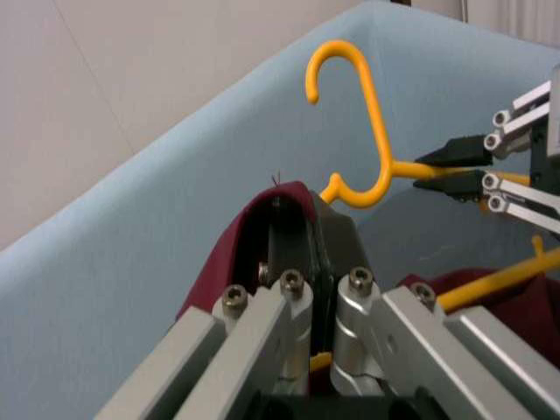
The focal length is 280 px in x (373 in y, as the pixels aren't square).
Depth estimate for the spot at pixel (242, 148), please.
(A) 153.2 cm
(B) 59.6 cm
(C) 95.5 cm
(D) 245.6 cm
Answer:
B
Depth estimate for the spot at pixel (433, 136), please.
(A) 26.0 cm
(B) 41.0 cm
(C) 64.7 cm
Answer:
C
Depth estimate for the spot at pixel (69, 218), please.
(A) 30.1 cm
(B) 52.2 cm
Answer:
B
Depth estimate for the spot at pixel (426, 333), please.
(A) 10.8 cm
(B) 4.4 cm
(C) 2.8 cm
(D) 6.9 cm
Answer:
D
